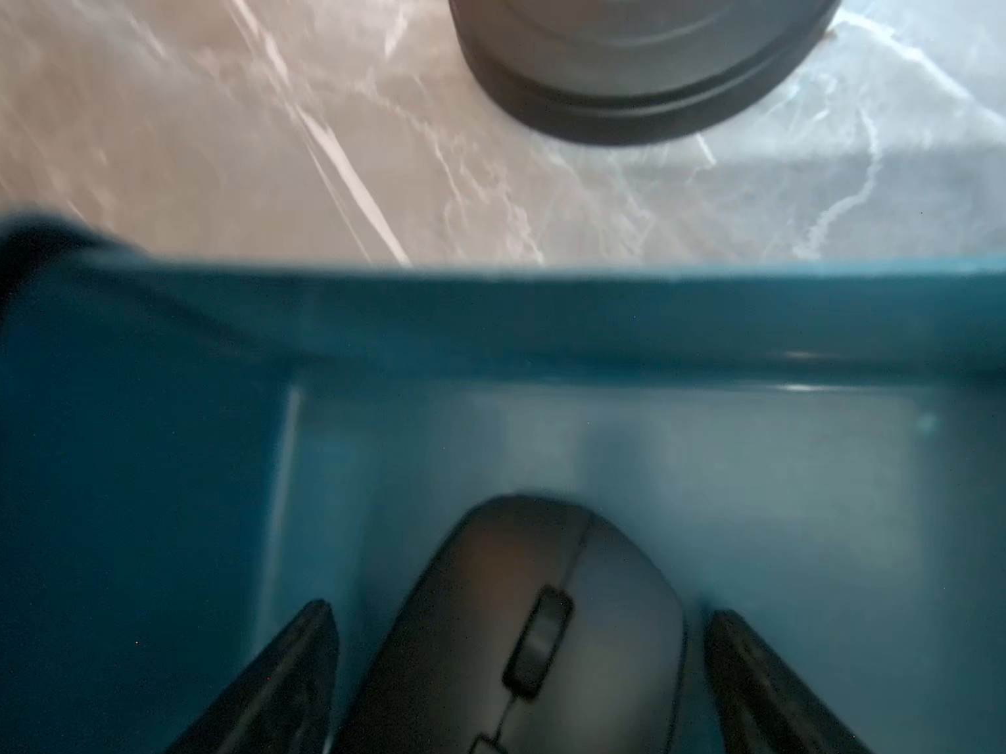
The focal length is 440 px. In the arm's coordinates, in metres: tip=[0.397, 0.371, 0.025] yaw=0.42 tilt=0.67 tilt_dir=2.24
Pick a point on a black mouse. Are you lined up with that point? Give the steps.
Black mouse: at (527, 655)
Going straight down, the gripper lands at: (544, 638)
Gap right in the picture: about 0.000 m
Gap up in the picture: about 0.002 m
Picture right, in the arm's axes = (cos(yaw), sin(yaw)) = (cos(0.42), sin(0.42)) = (0.913, 0.408)
Picture up, in the arm's axes = (-sin(yaw), cos(yaw)) = (-0.408, 0.913)
Move = gap right * picture right + gap up * picture up = 0.000 * (0.913, 0.408) + 0.002 * (-0.408, 0.913) = (-0.001, 0.002) m
Goal = tip + move = (0.397, 0.371) + (-0.001, 0.002) = (0.396, 0.373) m
Distance to move = sqrt((-0.001)^2 + 0.002^2) = 0.002 m
Lined up (within 0.02 m)? 0.002 < 0.02, so yes
